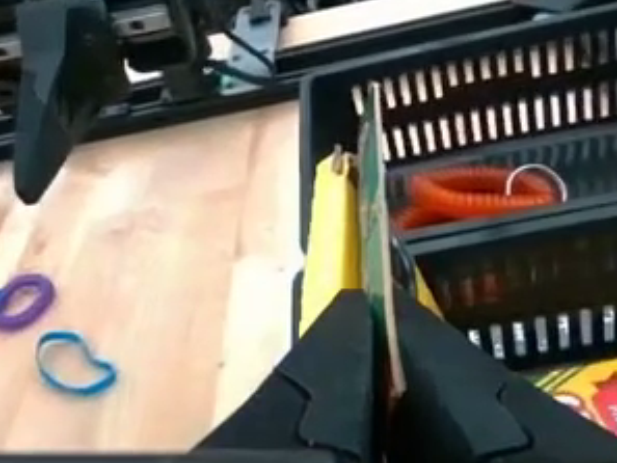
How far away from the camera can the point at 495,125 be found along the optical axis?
0.968 feet

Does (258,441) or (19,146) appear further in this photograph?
(19,146)

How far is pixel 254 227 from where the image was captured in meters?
0.528

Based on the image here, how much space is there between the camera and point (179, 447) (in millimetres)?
400

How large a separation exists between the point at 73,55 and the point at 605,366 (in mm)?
223

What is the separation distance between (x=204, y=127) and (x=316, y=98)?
1.277ft

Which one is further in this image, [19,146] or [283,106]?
[283,106]

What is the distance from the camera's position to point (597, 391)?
0.197 m

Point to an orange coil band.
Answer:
[468, 198]

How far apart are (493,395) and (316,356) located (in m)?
0.020

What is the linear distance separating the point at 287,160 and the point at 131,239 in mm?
148

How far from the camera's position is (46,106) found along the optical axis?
253mm

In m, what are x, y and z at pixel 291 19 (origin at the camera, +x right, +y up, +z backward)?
(-0.020, 0.247, -0.770)

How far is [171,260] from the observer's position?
20.60 inches

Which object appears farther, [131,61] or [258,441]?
[131,61]

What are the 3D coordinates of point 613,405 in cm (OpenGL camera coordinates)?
(8.6, -4.9, -19.2)

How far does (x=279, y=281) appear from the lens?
0.479m

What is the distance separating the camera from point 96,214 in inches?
23.46
